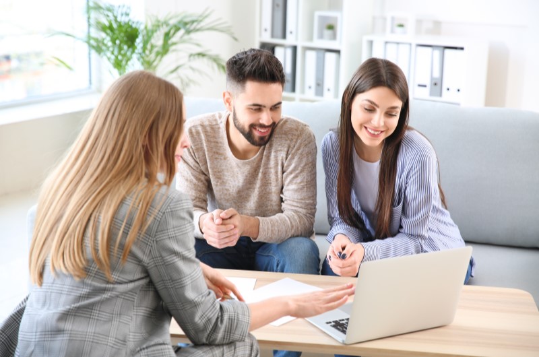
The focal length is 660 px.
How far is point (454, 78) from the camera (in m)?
4.27
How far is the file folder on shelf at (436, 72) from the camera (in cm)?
432.0
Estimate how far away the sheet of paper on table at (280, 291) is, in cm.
170.6
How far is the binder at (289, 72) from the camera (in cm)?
487.5
